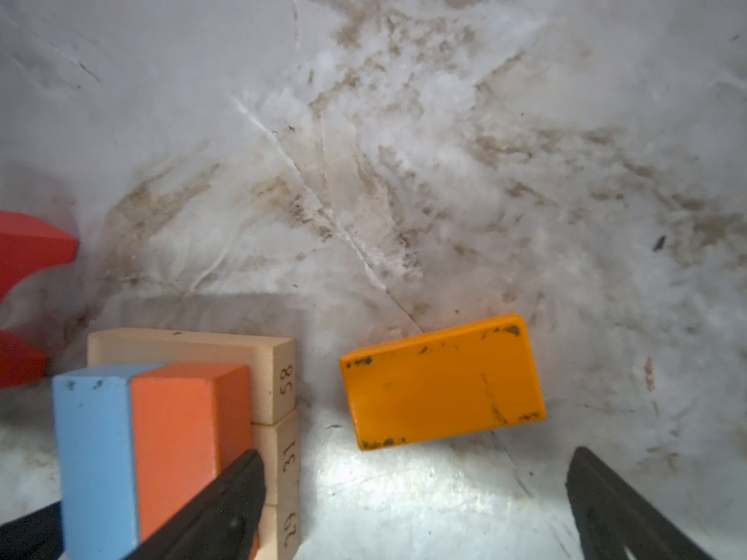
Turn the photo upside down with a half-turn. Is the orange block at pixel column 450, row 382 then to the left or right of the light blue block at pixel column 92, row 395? Left
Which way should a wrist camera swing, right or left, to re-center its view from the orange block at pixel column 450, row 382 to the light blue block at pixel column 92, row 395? Left
